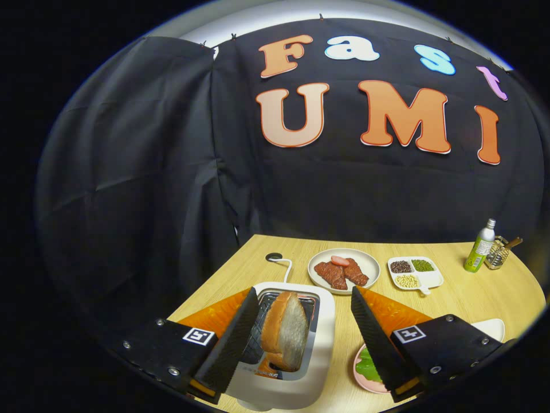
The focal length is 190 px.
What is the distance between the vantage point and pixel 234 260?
583mm

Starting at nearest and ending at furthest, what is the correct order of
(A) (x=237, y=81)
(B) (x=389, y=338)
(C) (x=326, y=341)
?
(B) (x=389, y=338) → (C) (x=326, y=341) → (A) (x=237, y=81)

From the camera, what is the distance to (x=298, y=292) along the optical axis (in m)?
0.225

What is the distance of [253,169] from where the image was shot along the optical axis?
89.0 centimetres

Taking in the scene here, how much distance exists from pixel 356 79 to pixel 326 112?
8.40 inches

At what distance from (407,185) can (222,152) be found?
2.714 feet

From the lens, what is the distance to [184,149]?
0.718m

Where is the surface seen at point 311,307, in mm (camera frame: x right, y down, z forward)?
(40, 144, 198)

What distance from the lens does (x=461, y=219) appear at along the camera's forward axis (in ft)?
1.613

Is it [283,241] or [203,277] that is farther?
[203,277]

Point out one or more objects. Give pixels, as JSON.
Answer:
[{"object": "toaster", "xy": [289, 344]}]

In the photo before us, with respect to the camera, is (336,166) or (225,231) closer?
(336,166)

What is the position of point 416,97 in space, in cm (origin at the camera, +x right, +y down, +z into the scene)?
(49.4, -48.3, 42.6)

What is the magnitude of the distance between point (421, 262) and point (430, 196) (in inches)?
12.45

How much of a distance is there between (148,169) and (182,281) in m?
0.575

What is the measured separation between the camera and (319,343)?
0.438 ft

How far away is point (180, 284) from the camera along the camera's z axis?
28.73 inches

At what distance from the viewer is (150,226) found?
628 millimetres
